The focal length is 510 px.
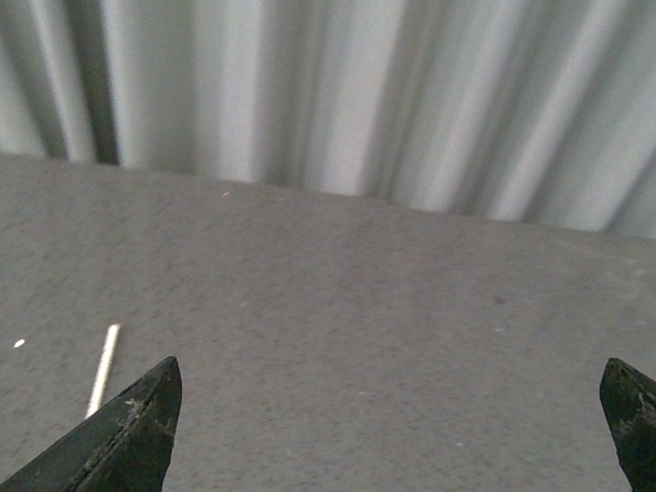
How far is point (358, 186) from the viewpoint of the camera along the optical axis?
0.641 m

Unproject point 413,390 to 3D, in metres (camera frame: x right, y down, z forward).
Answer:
(0.072, 0.121, 0.424)

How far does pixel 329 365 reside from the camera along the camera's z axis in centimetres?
43.0

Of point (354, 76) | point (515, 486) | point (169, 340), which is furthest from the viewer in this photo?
point (354, 76)

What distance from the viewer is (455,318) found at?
50.0 cm

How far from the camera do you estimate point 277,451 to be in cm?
36.3

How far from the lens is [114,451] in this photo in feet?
0.243

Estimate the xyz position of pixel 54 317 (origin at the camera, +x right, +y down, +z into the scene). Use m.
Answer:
(-0.226, 0.059, 0.423)

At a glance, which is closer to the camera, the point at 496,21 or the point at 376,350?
the point at 376,350

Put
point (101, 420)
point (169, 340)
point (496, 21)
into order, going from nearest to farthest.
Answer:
point (101, 420) < point (169, 340) < point (496, 21)

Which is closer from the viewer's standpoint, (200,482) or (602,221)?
(200,482)

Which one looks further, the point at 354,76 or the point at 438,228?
the point at 438,228

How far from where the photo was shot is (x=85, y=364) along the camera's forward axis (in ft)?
1.287

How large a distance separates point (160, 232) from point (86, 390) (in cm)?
19.4

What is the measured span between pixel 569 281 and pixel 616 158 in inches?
6.69

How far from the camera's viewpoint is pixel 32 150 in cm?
60.2

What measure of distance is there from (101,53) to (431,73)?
0.364 m

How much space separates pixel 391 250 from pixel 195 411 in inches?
11.14

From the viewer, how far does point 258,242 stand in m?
0.541

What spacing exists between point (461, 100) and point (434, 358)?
0.291 meters

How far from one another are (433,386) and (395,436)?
2.51 inches

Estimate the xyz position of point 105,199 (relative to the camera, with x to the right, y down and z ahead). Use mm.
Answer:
(-240, -50, 556)

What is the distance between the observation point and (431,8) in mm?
539
